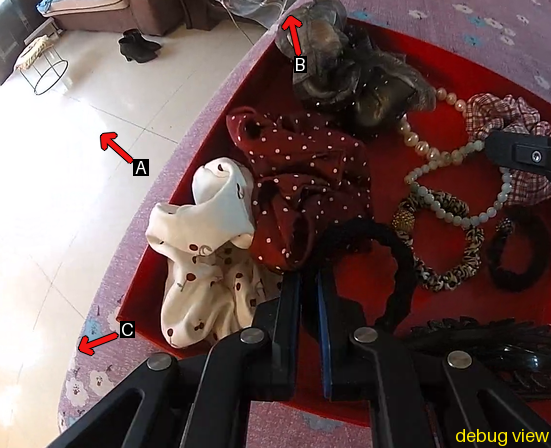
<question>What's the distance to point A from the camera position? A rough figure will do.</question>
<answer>The depth is 1.23 m.</answer>
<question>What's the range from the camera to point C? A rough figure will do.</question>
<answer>Its depth is about 0.15 m.</answer>
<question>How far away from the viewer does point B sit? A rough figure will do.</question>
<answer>I'd estimate 0.13 m.</answer>
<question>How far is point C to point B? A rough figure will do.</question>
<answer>Looks like 0.23 m.</answer>
